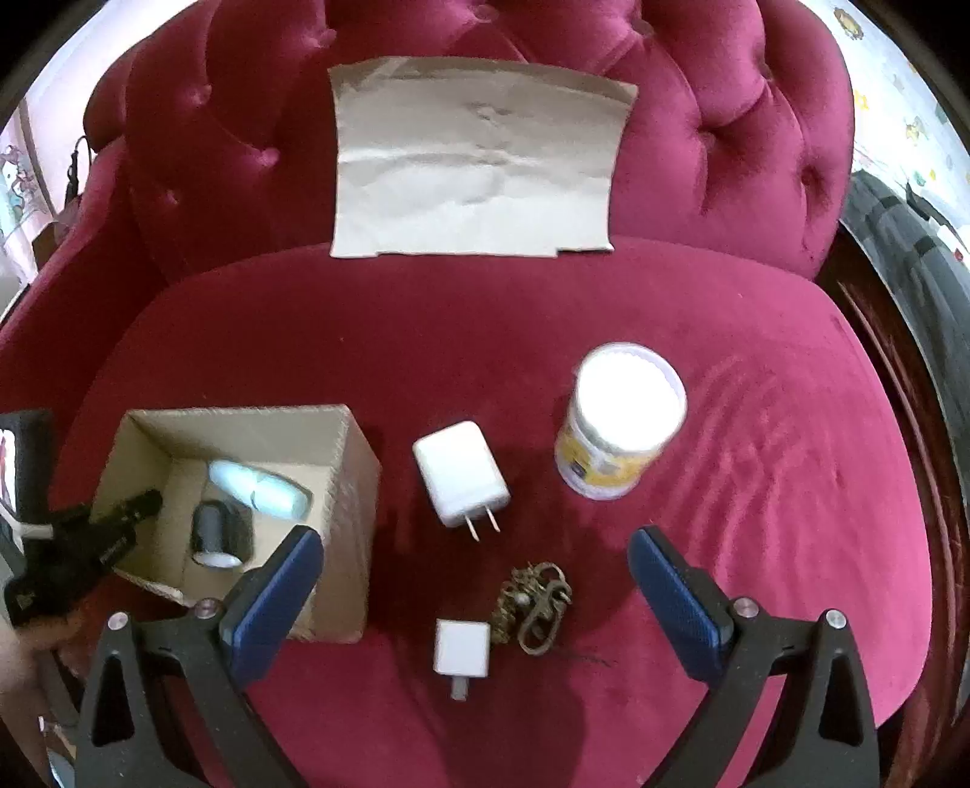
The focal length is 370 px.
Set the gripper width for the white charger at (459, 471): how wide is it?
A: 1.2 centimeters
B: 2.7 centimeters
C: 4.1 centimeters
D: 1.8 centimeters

C

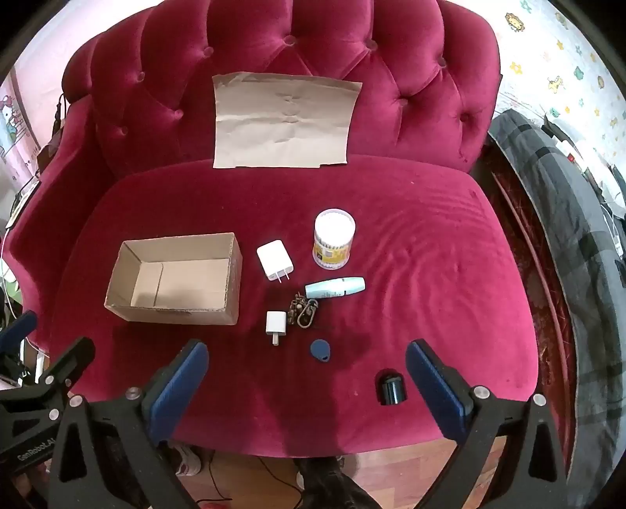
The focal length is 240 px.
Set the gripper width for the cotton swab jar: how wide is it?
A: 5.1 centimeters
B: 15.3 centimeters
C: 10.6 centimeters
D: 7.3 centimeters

A

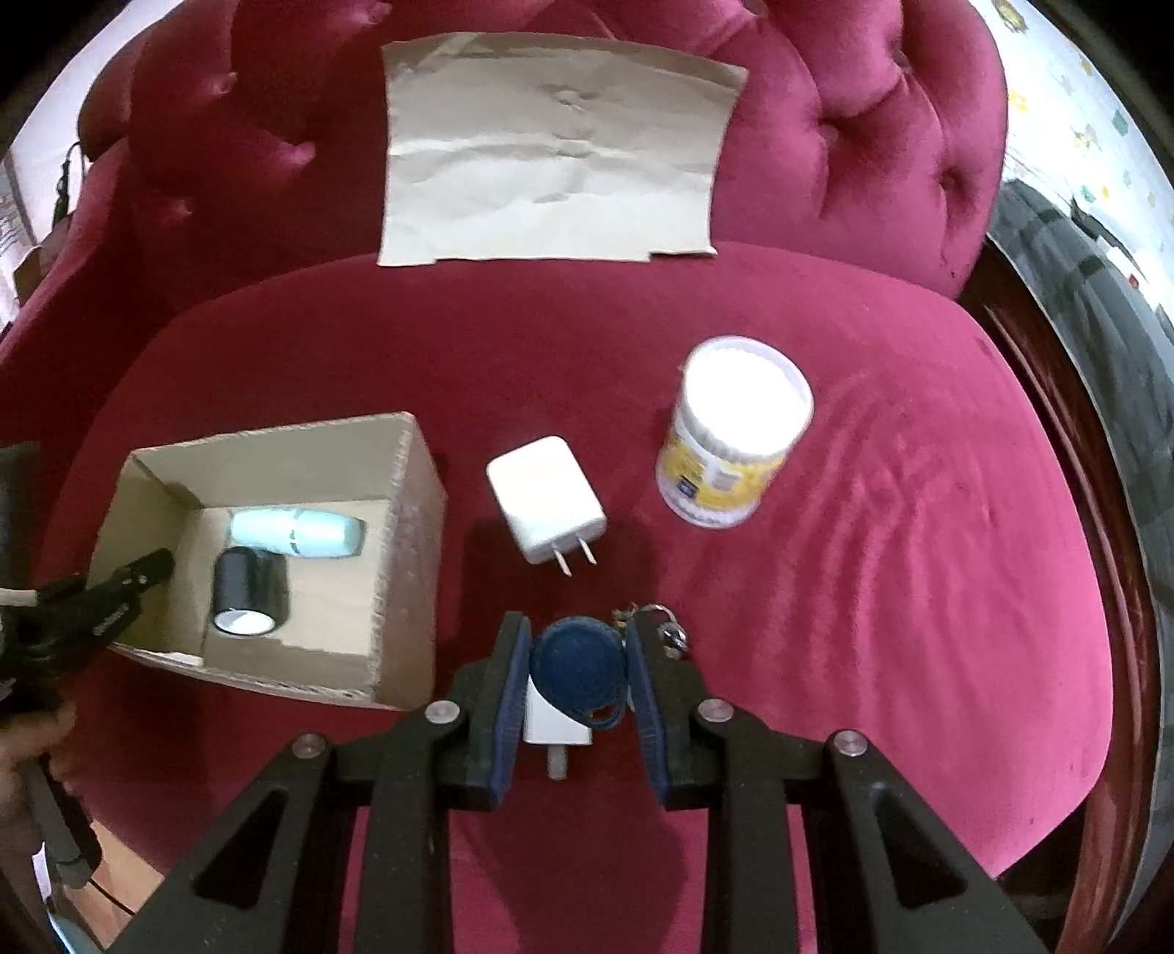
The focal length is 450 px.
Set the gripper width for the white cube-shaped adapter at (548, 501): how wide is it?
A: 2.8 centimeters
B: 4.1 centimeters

B

